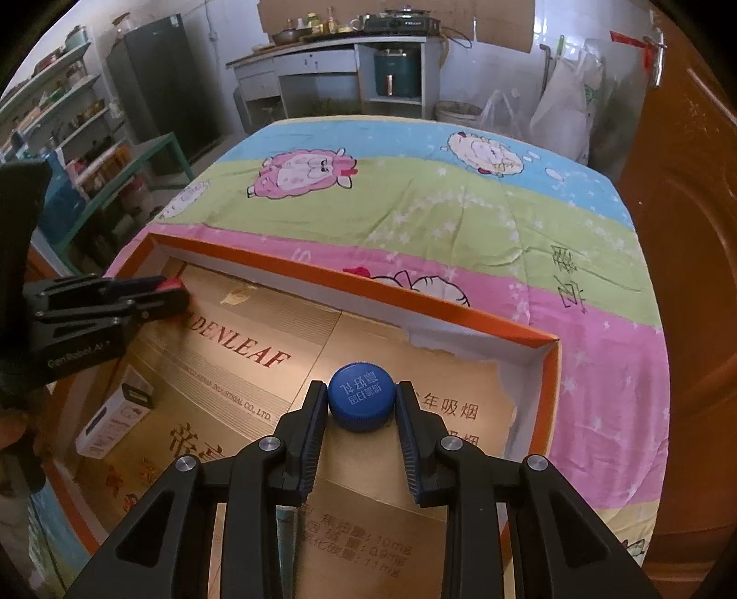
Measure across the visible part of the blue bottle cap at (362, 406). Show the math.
Real size ≈ 3.2 cm
Opposite edges: (362, 362), (362, 433)
Size in the image = 433 − 362 = 71 px
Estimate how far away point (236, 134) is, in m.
2.055
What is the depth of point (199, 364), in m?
0.150
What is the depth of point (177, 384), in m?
0.143
